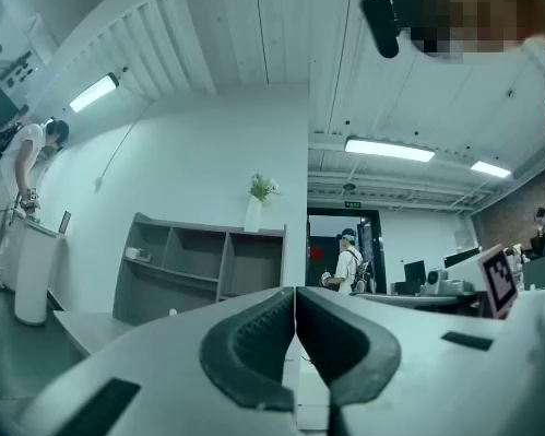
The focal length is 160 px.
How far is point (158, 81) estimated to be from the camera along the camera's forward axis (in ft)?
4.68

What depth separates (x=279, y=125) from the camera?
1.14 metres

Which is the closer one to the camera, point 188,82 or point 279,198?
point 279,198

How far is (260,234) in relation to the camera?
0.71m

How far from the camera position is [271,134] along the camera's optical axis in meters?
1.11

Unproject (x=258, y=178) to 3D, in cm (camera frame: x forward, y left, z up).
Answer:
(80.5, 7.3, 19.5)

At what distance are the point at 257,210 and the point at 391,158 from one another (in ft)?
8.40

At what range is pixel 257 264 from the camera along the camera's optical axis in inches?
31.18

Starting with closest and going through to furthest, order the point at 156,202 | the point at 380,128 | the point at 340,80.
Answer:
the point at 156,202, the point at 340,80, the point at 380,128

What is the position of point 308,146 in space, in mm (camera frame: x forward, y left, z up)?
(1981, -460, 926)

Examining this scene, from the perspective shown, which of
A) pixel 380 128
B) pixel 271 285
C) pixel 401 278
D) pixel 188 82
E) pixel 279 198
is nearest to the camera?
pixel 271 285

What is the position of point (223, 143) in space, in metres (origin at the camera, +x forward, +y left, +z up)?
(1.140, 0.375, 0.546)

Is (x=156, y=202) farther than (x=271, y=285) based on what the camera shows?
Yes

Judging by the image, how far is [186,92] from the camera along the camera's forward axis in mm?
1583

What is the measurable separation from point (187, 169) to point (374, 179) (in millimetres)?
2771

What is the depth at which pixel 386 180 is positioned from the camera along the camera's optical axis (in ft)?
8.08

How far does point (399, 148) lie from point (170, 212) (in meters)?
2.25

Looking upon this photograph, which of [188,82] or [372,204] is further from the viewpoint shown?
[372,204]

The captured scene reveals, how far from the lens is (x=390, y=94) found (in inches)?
48.70

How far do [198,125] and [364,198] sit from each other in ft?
10.79

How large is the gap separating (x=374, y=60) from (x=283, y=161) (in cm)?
141.2

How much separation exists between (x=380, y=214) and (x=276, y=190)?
11.801 feet

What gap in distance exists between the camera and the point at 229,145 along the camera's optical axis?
3.672 ft
